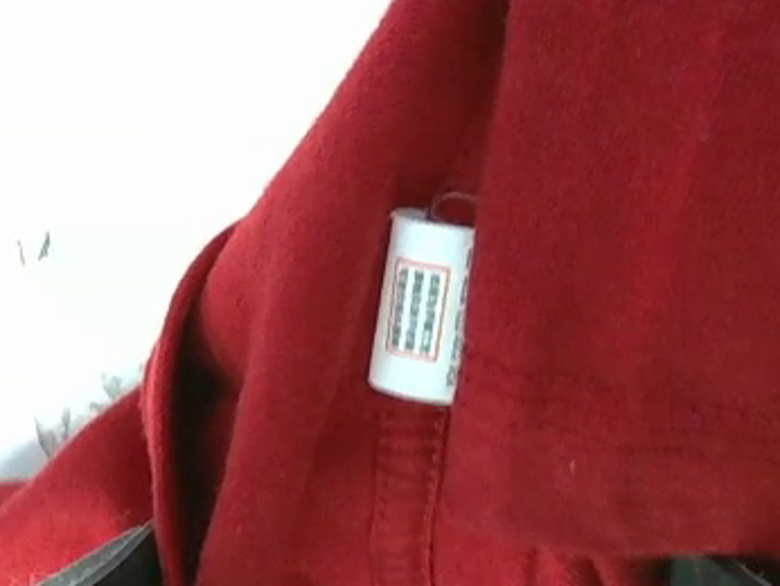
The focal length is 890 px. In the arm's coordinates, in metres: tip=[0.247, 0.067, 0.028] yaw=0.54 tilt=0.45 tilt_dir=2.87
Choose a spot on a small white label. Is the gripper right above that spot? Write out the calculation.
Small white label: pixel (422, 305)
Where the gripper would land: (417, 548)
Gap right in the image ≈ 0.004 m
Gap up in the image ≈ 0.047 m
Image right, in the arm's axes = (cos(yaw), sin(yaw)) = (cos(0.54), sin(0.54)) = (0.858, 0.514)
Image up, in the arm's axes = (-sin(yaw), cos(yaw)) = (-0.514, 0.858)
Move = gap right × image right + gap up × image up = 0.004 × (0.858, 0.514) + 0.047 × (-0.514, 0.858) = (-0.021, 0.042) m
Goal = tip + move = (0.247, 0.067) + (-0.021, 0.042) = (0.226, 0.109) m
Length of the move = √((-0.021)² + 0.042²) = 0.047 m
Lined up (within 0.02 m)? 0.047 ≥ 0.02, so no
